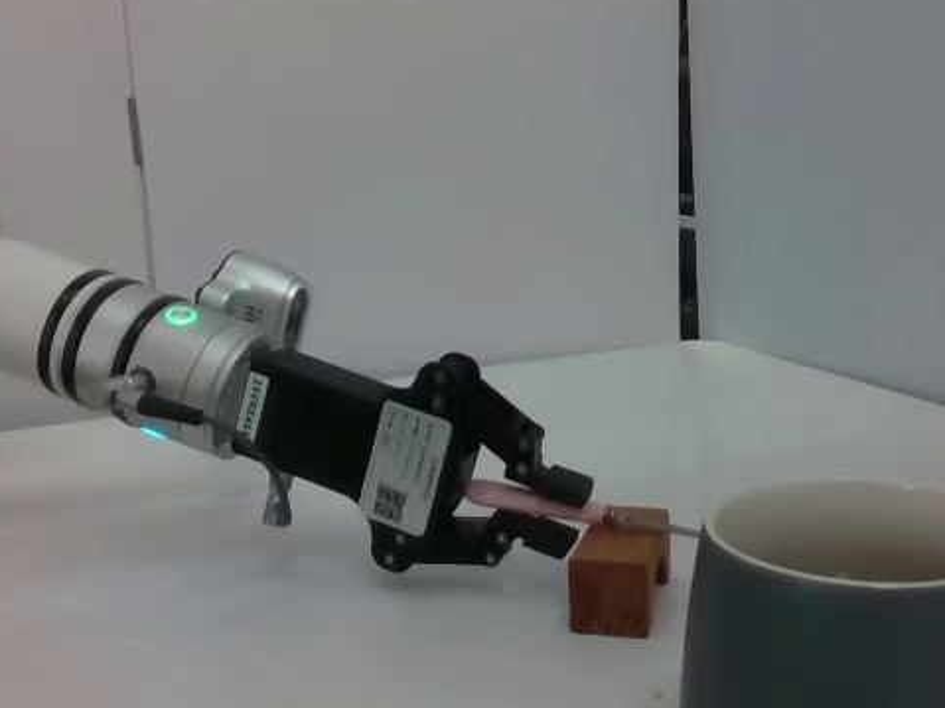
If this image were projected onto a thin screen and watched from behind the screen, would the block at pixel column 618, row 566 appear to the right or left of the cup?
Right.
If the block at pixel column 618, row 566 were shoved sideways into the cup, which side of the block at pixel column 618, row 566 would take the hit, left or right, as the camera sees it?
Right.
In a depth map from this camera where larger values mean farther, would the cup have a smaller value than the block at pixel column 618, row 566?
Yes.
